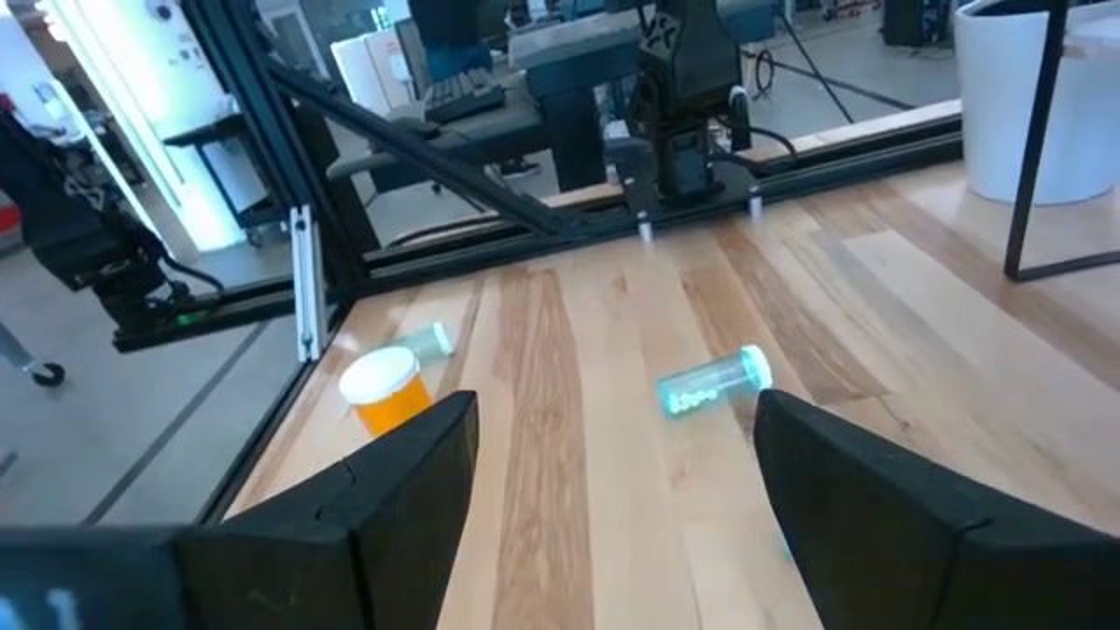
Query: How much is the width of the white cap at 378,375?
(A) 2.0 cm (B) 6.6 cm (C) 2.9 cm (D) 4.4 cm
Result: D
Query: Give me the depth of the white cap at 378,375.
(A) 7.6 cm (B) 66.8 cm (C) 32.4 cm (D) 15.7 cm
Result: C
